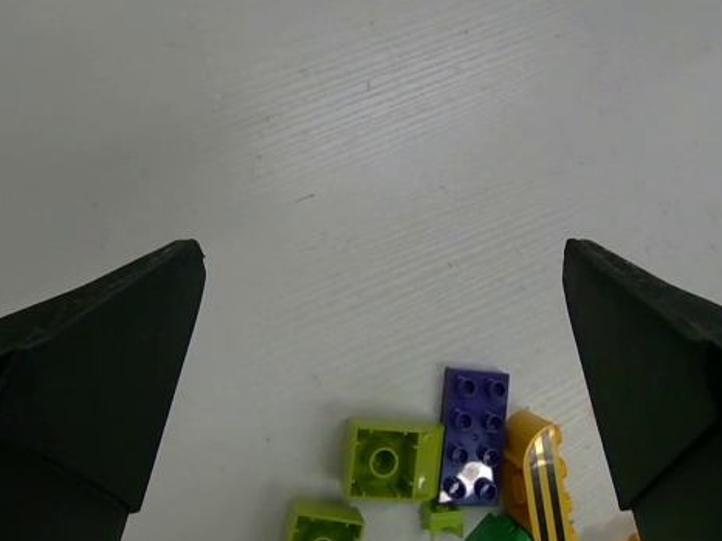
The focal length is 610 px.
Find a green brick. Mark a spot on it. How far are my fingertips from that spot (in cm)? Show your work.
Where the fingertips would meet: at (378, 253), depth: about 14.9 cm
Green brick: at (392, 456), depth: about 27.6 cm
Ahead = object depth - fingertip depth = 27.6 - 14.9 = 12.7 cm
Right of the fingertips: about 0.1 cm
Down from the fingertips: about 10.7 cm
Distance = sqrt(ahead^2 + right^2 + down^2) = sqrt(12.7^2 + 0.1^2 + 10.7^2) = 16.6 cm
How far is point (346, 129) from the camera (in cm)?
31.0
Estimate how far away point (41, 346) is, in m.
0.09
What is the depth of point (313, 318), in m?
0.29
